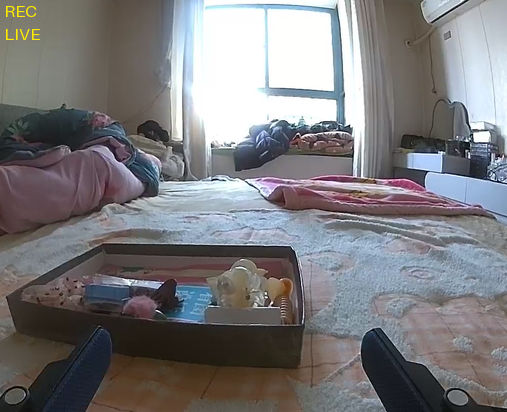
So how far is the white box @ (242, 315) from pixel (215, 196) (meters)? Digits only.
0.99
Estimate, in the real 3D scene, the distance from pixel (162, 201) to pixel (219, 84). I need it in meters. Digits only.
2.61
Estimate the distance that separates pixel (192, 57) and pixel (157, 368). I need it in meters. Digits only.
2.93
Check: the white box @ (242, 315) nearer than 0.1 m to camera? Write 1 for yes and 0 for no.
0
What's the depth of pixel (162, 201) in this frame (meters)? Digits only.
1.18
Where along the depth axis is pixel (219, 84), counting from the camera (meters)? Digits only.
3.39
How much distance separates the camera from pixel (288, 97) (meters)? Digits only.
3.46
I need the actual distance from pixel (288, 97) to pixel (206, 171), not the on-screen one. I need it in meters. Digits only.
1.42
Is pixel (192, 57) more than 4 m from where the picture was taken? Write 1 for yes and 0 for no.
0
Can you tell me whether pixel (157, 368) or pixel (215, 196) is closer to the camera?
pixel (157, 368)
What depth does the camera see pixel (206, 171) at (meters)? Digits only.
2.83
